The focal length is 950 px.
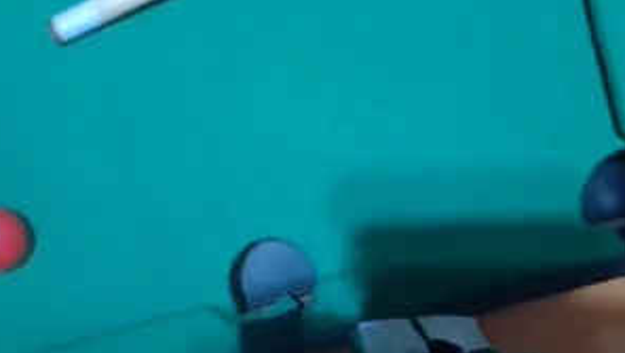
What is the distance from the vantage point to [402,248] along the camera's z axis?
38.6 centimetres

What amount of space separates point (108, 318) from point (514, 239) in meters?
0.16

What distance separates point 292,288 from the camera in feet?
1.26

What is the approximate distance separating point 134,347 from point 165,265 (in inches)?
1.33

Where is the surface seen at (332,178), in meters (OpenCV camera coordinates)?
(0.008, 0.001, 0.382)

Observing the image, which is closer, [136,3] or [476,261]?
[136,3]

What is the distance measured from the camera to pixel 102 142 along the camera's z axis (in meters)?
0.37

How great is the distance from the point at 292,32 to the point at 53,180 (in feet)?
0.36

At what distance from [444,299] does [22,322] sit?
0.17m

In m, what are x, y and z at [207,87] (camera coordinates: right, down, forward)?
(-0.041, -0.035, 0.375)

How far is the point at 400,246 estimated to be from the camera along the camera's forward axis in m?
0.39

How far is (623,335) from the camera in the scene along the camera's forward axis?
440 millimetres

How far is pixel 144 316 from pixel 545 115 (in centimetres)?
17.8

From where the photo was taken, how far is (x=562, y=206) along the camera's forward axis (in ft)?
1.28

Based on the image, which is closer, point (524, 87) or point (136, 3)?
point (136, 3)

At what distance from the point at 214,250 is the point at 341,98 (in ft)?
0.26

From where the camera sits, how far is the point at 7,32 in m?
0.37

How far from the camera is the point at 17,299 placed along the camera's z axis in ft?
1.23

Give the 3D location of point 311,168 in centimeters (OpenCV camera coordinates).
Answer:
(0.0, -0.3, 38.1)

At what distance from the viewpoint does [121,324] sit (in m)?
0.38
